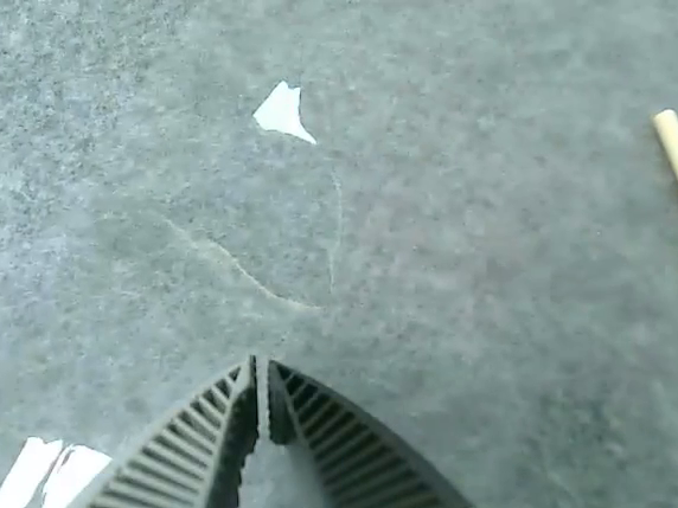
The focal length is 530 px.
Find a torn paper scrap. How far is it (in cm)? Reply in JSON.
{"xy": [281, 113], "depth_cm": 16.3}
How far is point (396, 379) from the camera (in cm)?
14.0
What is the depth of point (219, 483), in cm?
9.3
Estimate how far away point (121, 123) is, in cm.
16.4
